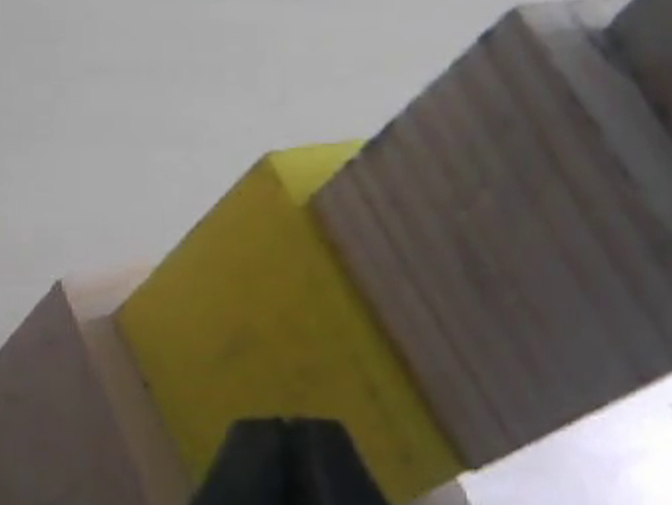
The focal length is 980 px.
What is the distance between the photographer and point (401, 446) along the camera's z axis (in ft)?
0.508

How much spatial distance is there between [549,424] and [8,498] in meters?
0.141

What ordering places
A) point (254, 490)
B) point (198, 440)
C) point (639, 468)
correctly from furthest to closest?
point (639, 468) → point (198, 440) → point (254, 490)

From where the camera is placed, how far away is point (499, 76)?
0.439 ft

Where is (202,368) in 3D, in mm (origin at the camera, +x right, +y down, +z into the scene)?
(-25, 22, 185)

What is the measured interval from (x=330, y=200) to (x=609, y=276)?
47mm

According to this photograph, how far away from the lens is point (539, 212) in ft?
0.439

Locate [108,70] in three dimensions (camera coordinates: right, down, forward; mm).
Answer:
(-81, -65, 346)

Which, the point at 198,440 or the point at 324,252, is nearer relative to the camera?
the point at 324,252

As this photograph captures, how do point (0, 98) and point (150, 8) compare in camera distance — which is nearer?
point (0, 98)

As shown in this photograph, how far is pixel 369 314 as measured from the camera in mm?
157

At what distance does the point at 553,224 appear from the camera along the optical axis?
13.3 centimetres

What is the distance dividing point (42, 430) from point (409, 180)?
0.111 metres

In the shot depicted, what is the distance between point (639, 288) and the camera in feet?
0.418

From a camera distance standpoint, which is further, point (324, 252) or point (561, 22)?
point (324, 252)

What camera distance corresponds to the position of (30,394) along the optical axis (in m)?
0.213

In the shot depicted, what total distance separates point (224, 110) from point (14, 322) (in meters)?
0.132

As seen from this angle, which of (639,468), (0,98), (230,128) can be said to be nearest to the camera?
(0,98)

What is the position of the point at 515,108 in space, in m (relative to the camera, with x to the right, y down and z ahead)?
(0.024, -0.019, 0.133)

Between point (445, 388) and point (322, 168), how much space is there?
4.3 cm

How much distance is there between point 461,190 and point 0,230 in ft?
0.611

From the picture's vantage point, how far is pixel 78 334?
0.197 meters

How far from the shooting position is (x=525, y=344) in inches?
5.50
